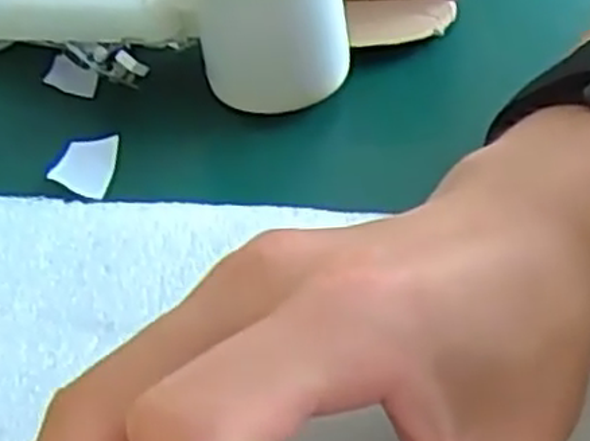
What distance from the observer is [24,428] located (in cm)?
23.5

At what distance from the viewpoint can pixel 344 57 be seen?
0.350 m

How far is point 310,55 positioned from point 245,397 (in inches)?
8.80

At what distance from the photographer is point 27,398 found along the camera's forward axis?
24.2 centimetres

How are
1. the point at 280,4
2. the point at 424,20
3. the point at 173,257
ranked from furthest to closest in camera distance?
the point at 424,20 > the point at 280,4 > the point at 173,257

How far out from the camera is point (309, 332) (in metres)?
0.148

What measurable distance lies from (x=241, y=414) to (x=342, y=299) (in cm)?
2.7

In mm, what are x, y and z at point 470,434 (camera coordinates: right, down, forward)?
(33, 40, 167)

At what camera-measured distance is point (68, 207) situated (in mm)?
297

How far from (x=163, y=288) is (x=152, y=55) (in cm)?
12.7

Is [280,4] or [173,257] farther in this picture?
[280,4]

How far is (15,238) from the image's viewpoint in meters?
0.286

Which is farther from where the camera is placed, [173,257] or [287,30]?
[287,30]

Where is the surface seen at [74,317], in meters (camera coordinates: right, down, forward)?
(-0.063, 0.028, 0.263)

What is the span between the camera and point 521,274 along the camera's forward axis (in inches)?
7.24

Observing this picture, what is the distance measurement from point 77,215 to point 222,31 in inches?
3.55

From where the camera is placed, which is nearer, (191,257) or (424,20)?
(191,257)

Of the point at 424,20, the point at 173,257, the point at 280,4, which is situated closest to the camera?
the point at 173,257

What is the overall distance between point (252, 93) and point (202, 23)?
0.104ft

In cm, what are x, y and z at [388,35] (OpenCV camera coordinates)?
(3.9, -7.8, 38.5)

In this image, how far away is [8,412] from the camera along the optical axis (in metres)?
0.238

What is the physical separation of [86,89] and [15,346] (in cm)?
13.9

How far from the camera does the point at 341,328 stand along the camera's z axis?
149mm
